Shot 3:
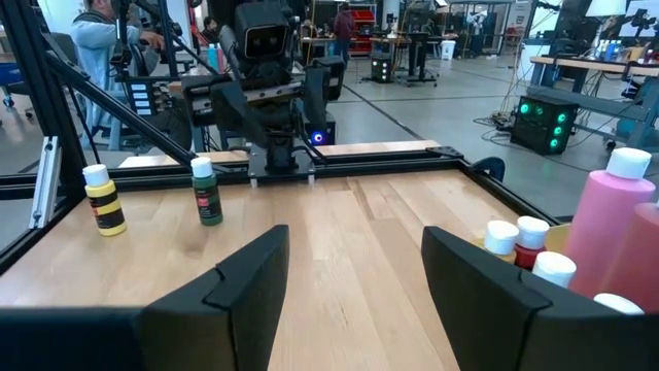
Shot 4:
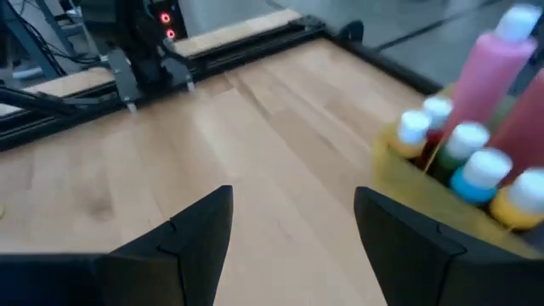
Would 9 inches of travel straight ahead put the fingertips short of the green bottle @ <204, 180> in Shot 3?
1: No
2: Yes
2: Yes
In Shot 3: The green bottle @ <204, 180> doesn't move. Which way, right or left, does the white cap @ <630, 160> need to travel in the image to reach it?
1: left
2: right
1: left
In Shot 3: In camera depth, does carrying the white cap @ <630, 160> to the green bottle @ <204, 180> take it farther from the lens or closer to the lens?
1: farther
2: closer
1: farther
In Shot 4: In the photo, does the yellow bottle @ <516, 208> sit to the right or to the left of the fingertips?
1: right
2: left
1: right
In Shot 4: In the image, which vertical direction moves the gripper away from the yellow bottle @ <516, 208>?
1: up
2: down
1: up
